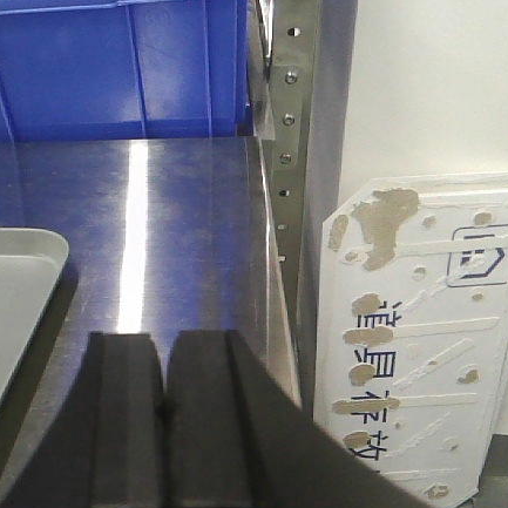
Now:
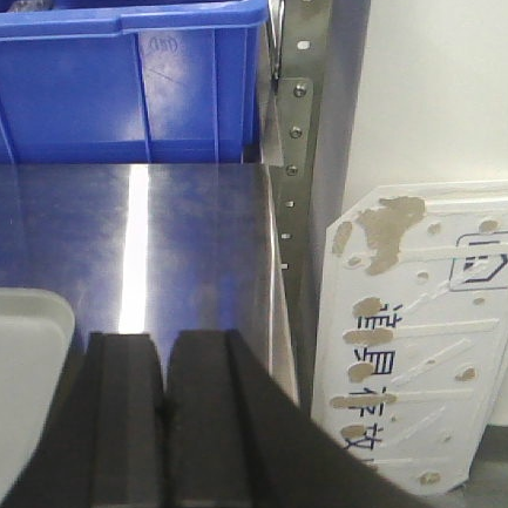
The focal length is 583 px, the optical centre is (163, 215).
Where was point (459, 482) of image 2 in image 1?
[468, 496]
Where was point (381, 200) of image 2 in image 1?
[375, 192]
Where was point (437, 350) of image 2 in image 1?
[438, 350]
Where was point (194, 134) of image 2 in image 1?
[188, 111]
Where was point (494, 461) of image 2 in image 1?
[503, 475]
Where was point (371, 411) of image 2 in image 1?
[374, 417]
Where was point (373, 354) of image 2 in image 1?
[374, 355]
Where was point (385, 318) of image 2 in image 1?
[384, 316]
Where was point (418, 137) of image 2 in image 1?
[408, 128]
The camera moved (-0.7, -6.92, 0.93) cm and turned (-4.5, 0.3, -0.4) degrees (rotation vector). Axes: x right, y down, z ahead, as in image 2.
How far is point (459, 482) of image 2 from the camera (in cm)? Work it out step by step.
Match in image 1: (468, 496)
Lens distortion: small
Corrected for the turn = (468, 496) rotated by (4.5, -0.3, 0.4) degrees = (452, 443)
Shift in y = 443 − 482 = -39 px
Pixels from centre = 443 − 215 = 228 px
Depth = (focal length × move down − pixels from centre × move ahead) ÷ shift = (583 × (-6.92) − 228 × 0.93) ÷ (-39) = (-4034.36 − 212.04) ÷ (-39) = -4246.4 ÷ (-39) = 108.9 cm
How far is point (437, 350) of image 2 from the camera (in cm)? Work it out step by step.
Match in image 1: (438, 350)
Lens distortion: small
Corrected for the turn = (438, 350) rotated by (4.5, -0.3, 0.4) degrees = (429, 304)
Shift in y = 304 − 350 = -46 px
Pixels from centre = 304 − 215 = 89 px
Depth = (focal length × move down − pixels from centre × move ahead) ÷ shift = (583 × (-6.92) − 89 × 0.93) ÷ (-46) = (-4034.36 − 82.77) ÷ (-46) = -4117.13 ÷ (-46) = 89.5 cm
